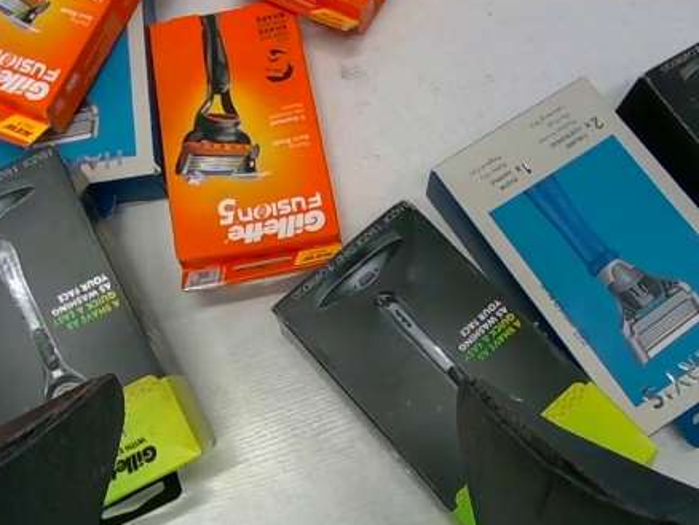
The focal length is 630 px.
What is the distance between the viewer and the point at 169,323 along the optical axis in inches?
14.99

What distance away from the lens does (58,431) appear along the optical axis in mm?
107

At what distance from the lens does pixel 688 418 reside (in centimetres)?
34.4

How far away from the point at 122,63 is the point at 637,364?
1.173 ft

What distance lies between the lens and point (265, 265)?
0.371 meters

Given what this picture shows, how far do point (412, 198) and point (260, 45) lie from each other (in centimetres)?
14.2

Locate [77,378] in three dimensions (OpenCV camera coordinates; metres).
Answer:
(-0.137, 0.059, 0.304)

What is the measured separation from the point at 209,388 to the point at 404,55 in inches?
10.28

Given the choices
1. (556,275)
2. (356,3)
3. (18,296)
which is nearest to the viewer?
(18,296)

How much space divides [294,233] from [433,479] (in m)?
0.161

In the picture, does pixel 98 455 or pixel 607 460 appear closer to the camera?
pixel 607 460

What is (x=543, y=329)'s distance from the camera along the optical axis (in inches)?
13.92

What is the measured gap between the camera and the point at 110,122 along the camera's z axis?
0.392 meters

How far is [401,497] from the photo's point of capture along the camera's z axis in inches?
13.67

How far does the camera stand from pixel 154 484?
0.317 meters

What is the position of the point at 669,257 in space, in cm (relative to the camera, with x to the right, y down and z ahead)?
(17.7, -0.2, 35.9)

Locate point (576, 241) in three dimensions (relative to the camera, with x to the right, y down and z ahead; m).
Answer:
(0.128, -0.011, 0.363)

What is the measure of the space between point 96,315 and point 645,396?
0.948 ft

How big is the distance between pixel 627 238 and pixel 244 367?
0.232 meters

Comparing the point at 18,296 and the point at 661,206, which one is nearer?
the point at 18,296

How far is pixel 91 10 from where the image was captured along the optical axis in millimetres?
389

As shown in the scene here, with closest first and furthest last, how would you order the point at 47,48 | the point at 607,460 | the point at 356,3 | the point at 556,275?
the point at 607,460 < the point at 556,275 < the point at 47,48 < the point at 356,3

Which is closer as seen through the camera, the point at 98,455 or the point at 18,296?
the point at 98,455
